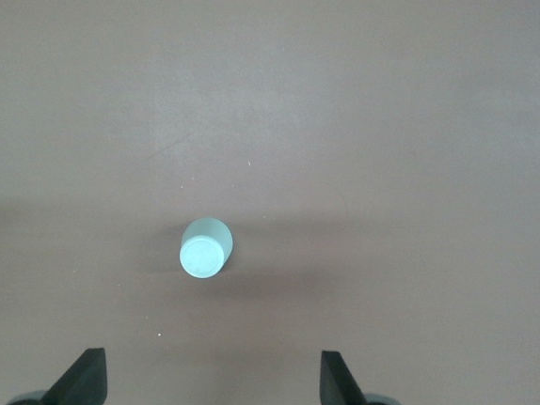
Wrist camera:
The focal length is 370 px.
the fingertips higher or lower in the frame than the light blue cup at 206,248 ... lower
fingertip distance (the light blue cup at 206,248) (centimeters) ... 29.7
